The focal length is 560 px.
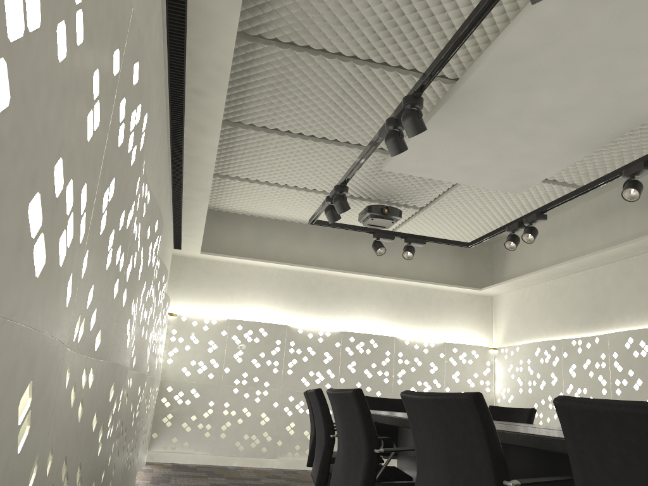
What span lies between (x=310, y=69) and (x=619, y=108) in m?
1.61

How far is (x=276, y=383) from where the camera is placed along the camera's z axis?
566cm

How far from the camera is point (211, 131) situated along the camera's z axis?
2.98m

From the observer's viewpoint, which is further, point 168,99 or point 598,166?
point 598,166

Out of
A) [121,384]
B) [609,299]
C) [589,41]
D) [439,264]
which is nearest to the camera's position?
[121,384]

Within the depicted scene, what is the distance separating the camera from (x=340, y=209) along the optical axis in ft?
12.0

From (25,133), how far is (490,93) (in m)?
2.43

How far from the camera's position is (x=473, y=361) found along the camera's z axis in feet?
20.4

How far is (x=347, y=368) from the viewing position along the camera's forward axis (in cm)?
587

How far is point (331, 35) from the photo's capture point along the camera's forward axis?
2.86 metres

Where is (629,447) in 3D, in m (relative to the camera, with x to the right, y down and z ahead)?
(0.58, 0.39, 1.06)

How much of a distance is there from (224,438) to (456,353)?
2635 mm

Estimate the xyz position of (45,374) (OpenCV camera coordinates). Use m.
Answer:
(-0.36, 0.17, 0.73)

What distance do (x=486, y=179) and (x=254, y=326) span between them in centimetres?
301

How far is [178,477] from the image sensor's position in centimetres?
456

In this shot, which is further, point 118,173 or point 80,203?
point 118,173

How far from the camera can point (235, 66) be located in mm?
3212

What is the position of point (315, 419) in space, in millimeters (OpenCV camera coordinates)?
(-43, 899, 2851)

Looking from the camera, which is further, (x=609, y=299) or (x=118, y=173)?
(x=609, y=299)

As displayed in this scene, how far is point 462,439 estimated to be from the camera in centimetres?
150

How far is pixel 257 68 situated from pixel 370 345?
3.58m

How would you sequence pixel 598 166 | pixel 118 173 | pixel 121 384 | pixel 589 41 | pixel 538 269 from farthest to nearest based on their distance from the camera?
1. pixel 538 269
2. pixel 598 166
3. pixel 589 41
4. pixel 121 384
5. pixel 118 173

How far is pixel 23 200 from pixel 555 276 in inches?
217
